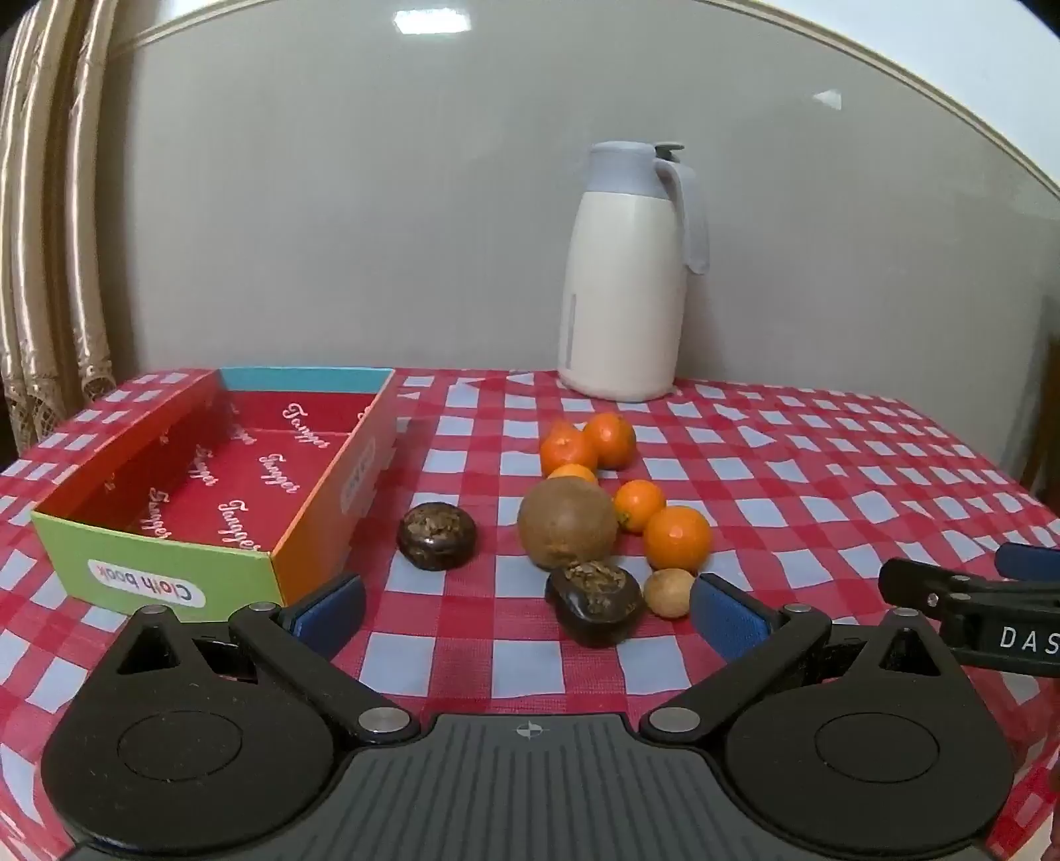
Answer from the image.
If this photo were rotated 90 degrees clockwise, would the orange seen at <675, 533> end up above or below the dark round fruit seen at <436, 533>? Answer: Below.
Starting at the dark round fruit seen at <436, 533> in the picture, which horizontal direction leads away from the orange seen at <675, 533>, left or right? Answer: Left.
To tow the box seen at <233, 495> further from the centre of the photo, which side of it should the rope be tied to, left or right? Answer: Left.
